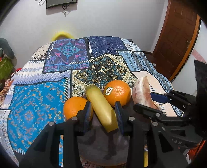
Q: Compute the depth difference, the patchwork cloth at (39, 100) minus the dark plate at (103, 144). Roughly is fine. Spell it out.
A: four centimetres
Q: Determine whether the spot at pixel (81, 126) is positioned farther from the camera than the spot at pixel (102, 137).
A: no
Q: Of the stickered orange at (117, 92) and the spot at pixel (133, 133), which sits deeper in the scene?
A: the stickered orange at (117, 92)
Q: depth from camera for the spot at pixel (137, 30)
Roughly is fine. Spell it out.
A: one hundred twenty centimetres
Q: Report the depth value at the spot at pixel (106, 139). Roughly is fine. Spell it out.
A: fourteen centimetres
